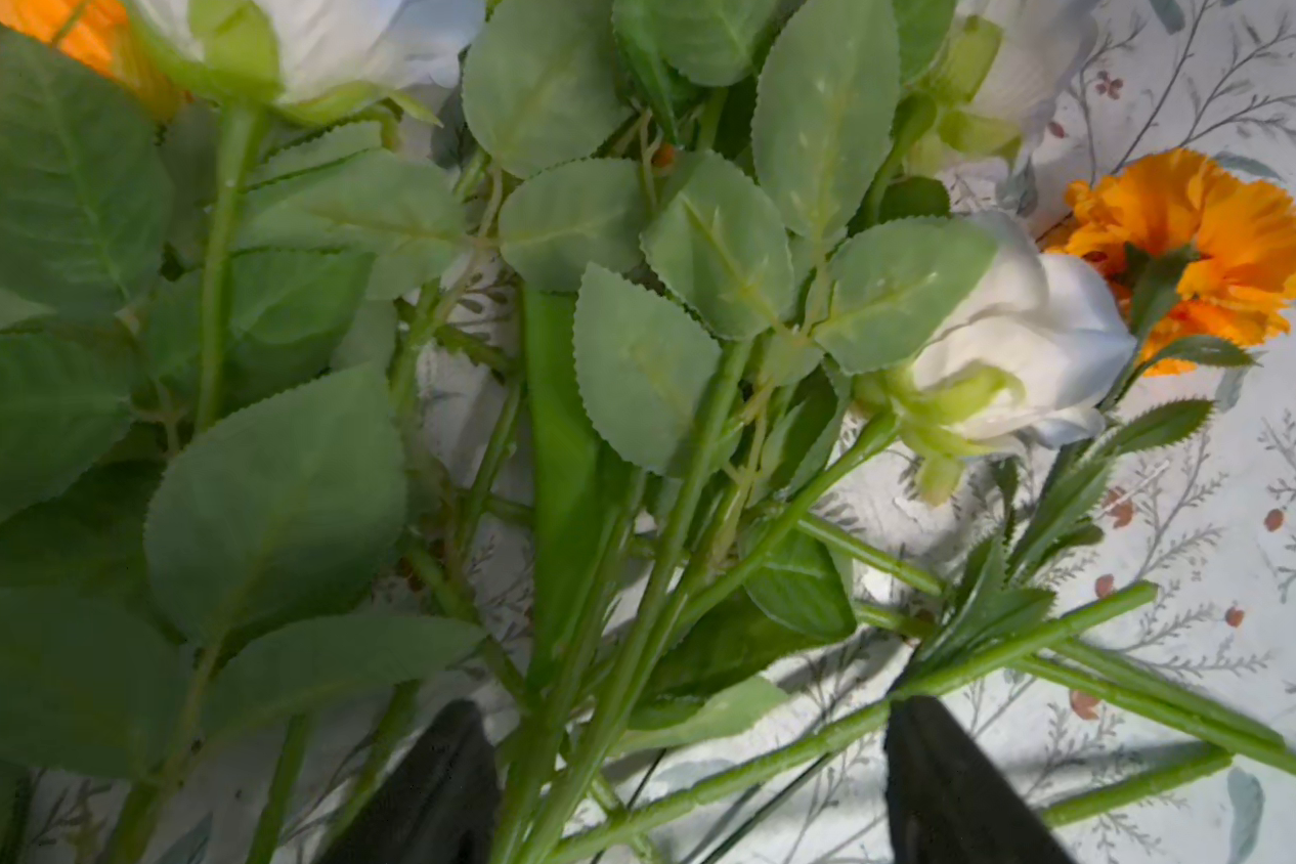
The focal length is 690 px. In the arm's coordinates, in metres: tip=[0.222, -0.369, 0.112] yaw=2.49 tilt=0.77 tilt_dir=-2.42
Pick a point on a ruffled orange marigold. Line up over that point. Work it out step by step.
Ruffled orange marigold: at (1212, 250)
Going straight down, the gripper lands at: (637, 673)
Error right in the picture ≈ 0.171 m
Error up in the picture ≈ 0.103 m
Picture right, in the arm's axes = (cos(yaw), sin(yaw)) = (cos(2.49), sin(2.49)) = (-0.795, 0.606)
Picture up, in the arm's axes = (-sin(yaw), cos(yaw)) = (-0.606, -0.795)
Move = error right × picture right + error up × picture up = 0.171 × (-0.795, 0.606) + 0.103 × (-0.606, -0.795) = (-0.198, 0.022) m
New position = tip + move = (0.222, -0.369) + (-0.198, 0.022) = (0.024, -0.347) m
Distance to move = √((-0.198)² + 0.022²) = 0.199 m
Already lined up (within 0.02 m)? 0.199 ≥ 0.02, so no
